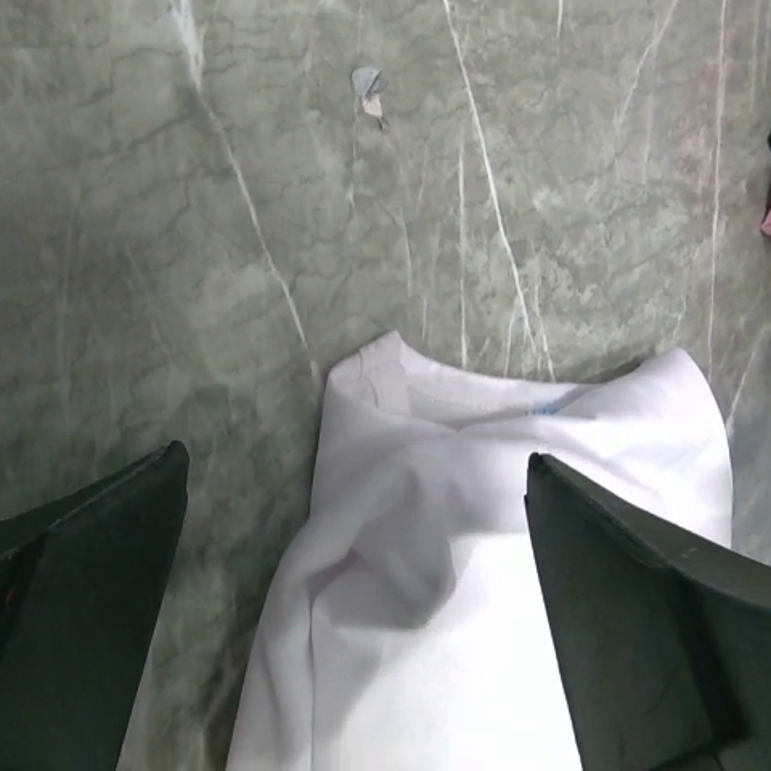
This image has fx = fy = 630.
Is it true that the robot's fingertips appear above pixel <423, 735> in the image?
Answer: yes
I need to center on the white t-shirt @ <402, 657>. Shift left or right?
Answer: right
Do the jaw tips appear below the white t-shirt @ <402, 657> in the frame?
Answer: no
